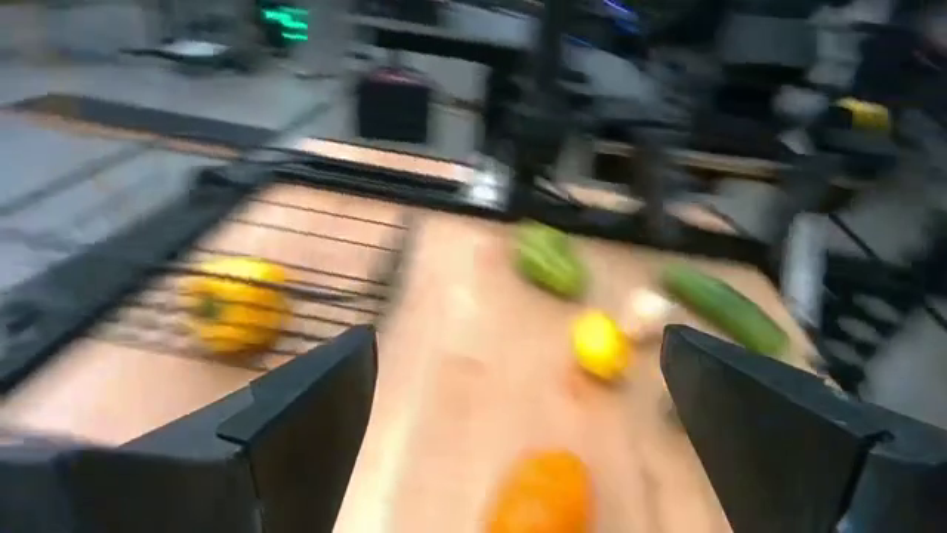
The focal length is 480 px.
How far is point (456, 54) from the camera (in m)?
1.193
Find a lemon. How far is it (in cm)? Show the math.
Location: (600, 341)
Endpoints: (601, 313), (601, 378)
Apparent size = 378 − 313 = 65 px
Physical size ≈ 6.1 cm
Distance from the camera = focal length × physical size ÷ apparent size = 480 × 6.1 ÷ 65 = 45.0 cm
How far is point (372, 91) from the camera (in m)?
2.945
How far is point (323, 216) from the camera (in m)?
0.639
